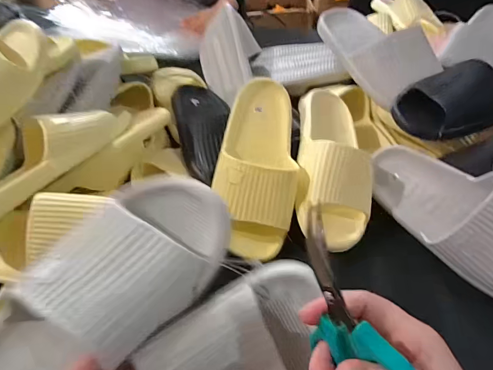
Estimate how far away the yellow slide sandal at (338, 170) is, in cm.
44.0
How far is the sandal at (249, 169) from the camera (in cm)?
43.0
